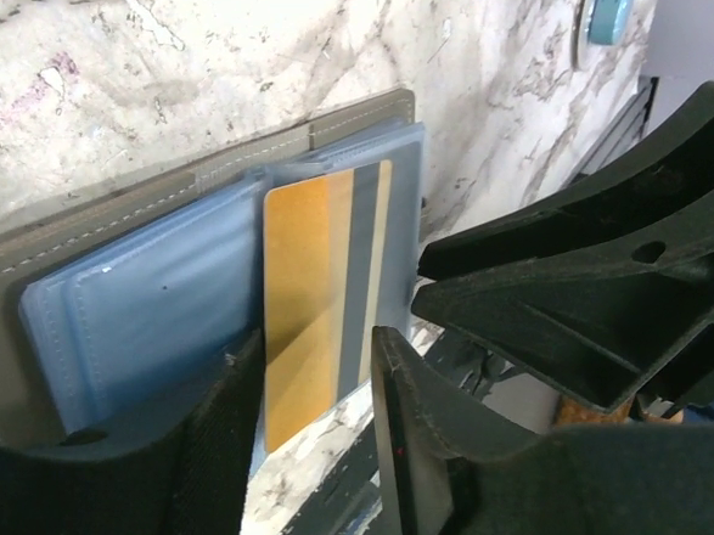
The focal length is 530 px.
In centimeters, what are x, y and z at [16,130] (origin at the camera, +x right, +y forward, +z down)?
(-6.0, 9.1, -2.4)

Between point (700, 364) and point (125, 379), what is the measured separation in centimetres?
17.7

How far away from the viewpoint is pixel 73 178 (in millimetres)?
102

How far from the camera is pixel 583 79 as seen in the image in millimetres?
374

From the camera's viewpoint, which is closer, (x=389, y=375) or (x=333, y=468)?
(x=389, y=375)

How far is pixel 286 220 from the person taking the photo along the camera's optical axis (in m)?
0.135

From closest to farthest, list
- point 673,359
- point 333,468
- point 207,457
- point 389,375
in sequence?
point 207,457, point 389,375, point 673,359, point 333,468

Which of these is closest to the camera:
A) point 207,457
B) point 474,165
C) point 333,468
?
point 207,457

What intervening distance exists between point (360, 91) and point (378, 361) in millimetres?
89

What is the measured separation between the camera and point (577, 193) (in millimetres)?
199

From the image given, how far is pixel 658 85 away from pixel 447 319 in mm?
542

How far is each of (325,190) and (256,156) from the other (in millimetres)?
21

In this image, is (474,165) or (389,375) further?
(474,165)

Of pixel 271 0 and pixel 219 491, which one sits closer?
pixel 219 491

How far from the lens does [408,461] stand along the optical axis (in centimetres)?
8.9

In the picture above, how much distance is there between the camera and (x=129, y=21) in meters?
0.101

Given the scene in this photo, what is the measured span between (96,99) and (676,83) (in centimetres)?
64.1

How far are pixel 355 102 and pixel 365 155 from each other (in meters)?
0.024

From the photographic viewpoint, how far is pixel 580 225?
0.200m

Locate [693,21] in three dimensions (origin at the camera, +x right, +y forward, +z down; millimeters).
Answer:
(328, 520, -240)

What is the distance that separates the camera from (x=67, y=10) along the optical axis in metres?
0.091

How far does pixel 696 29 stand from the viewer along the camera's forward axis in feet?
1.719

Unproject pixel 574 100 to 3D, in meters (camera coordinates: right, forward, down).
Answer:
(0.153, 0.375, -0.118)
